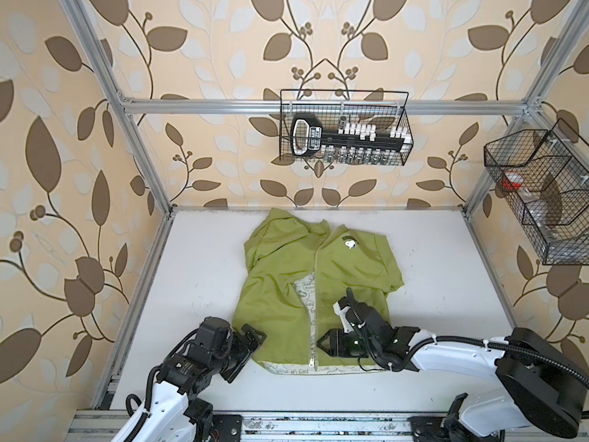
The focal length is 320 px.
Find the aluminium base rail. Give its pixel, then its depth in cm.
(275, 435), 76.6 cm
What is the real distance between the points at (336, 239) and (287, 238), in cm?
16.5
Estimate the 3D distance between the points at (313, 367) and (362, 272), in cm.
31.1
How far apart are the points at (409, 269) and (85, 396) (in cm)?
100.3
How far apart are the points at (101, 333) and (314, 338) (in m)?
0.595
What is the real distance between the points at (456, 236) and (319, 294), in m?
0.559
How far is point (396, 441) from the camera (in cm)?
74.9
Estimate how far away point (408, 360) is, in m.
0.616
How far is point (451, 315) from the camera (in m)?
0.956
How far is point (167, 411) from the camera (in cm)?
52.6
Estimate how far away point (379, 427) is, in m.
0.769
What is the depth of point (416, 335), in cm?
63.1
